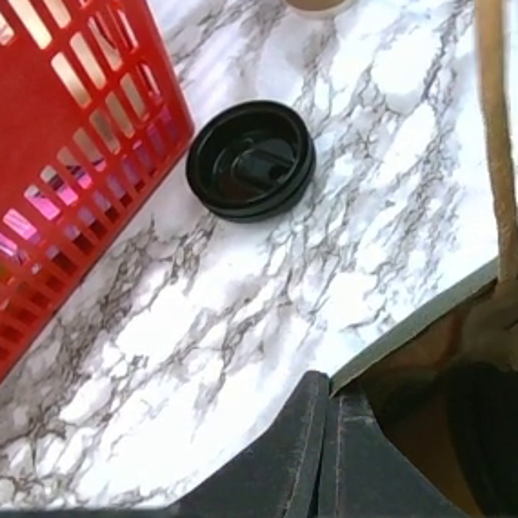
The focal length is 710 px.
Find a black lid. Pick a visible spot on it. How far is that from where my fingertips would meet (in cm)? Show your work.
Where the fingertips would meet: pixel (332, 387), depth: about 14.9 cm
Black lid: pixel (251, 160), depth: about 50.6 cm
Forward = object depth - fingertip depth = 50.6 - 14.9 = 35.7 cm
Right of the fingertips: about -7.3 cm
Down from the fingertips: about -11.6 cm
Distance = sqrt(forward^2 + right^2 + down^2) = sqrt(35.7^2 + (-7.3)^2 + (-11.6)^2) = 38.2 cm
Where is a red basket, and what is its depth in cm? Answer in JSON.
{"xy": [20, 97], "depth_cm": 37.2}
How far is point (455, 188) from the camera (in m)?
0.494
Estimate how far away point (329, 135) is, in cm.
52.6
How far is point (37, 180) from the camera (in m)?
0.414
